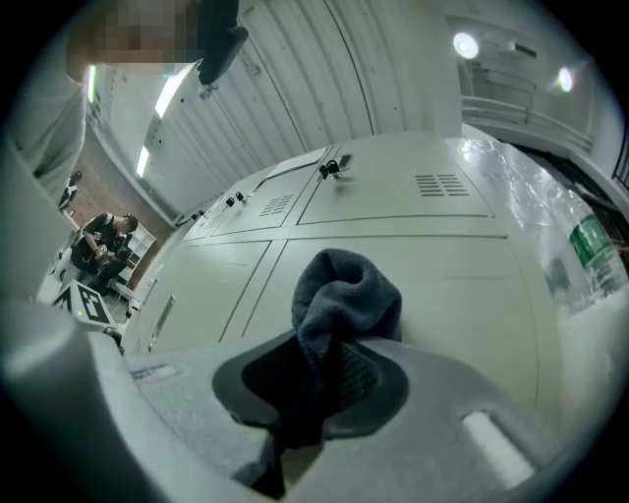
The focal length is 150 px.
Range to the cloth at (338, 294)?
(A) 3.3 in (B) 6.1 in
A
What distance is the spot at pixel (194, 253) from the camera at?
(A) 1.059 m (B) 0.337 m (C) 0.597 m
B
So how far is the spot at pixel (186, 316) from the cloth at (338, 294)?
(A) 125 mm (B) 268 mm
B
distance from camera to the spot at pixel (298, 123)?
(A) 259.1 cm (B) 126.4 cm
B
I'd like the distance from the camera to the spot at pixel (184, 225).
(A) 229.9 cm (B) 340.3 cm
B
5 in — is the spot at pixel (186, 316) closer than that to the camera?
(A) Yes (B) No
B
